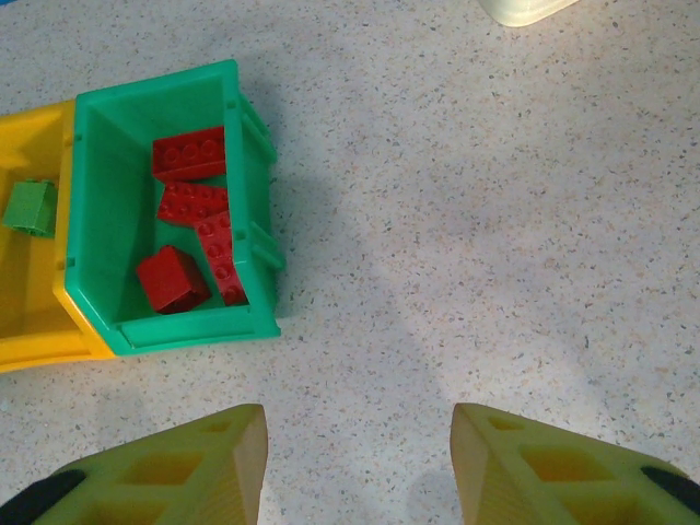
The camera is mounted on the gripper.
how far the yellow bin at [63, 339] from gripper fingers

288mm

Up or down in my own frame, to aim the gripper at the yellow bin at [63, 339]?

down

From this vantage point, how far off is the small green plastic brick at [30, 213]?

337mm

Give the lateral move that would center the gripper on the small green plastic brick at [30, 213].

left 259mm

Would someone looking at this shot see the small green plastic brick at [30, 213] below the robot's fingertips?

no

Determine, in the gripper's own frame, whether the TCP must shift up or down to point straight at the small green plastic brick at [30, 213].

down

